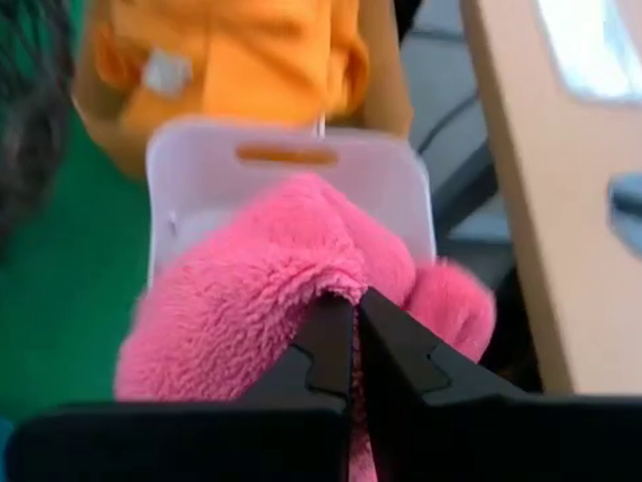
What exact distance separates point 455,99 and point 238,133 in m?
1.415

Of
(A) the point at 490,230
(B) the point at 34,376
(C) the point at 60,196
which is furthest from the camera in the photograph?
(A) the point at 490,230

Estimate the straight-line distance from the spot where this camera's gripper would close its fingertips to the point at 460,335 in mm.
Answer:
89

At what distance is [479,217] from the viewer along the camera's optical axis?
122.3 centimetres

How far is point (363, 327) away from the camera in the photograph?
0.087 meters

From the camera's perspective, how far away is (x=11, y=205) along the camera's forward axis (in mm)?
162

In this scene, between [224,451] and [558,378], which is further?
[558,378]

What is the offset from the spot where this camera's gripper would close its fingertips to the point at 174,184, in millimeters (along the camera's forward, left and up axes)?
(111, 81, 47)

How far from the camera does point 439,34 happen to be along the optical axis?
5.252 feet

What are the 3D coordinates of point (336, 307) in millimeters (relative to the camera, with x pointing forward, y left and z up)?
(91, -3, -14)

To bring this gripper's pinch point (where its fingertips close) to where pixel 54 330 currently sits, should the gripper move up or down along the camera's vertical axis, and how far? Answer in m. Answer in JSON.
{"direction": "down", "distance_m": 0.032}

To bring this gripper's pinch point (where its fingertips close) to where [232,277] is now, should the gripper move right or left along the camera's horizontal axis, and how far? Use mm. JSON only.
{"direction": "left", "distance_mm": 27}

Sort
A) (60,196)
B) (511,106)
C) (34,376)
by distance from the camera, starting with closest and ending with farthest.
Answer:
(34,376) → (60,196) → (511,106)

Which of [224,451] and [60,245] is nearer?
[224,451]

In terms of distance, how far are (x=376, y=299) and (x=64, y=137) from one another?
0.549ft

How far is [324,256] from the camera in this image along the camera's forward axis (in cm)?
10.1

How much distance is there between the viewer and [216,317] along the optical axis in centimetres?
10.2

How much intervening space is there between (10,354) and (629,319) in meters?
0.386

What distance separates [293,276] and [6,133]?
0.425ft

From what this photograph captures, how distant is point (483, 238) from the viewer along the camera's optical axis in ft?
3.947

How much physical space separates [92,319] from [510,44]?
0.395 meters

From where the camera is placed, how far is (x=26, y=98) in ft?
0.533

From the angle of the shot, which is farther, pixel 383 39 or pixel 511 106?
pixel 511 106

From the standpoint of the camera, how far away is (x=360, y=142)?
0.237m

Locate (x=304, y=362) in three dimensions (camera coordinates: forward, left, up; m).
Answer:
(0.068, 0.003, -0.019)

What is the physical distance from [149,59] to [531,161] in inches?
10.98

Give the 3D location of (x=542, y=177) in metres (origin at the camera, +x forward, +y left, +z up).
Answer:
(0.334, -0.167, 0.048)
